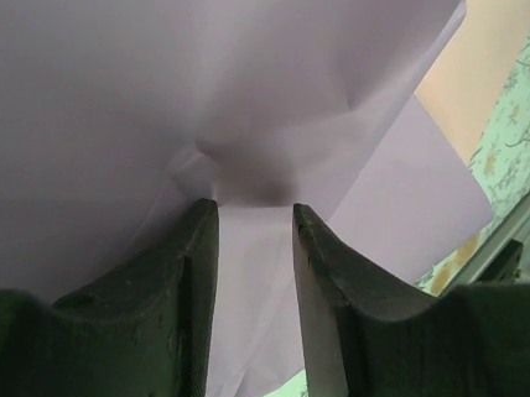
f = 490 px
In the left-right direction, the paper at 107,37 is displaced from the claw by 34 mm to the left.
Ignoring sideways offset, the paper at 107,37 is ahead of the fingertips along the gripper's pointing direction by 10 mm.
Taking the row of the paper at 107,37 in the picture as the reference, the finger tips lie below it.
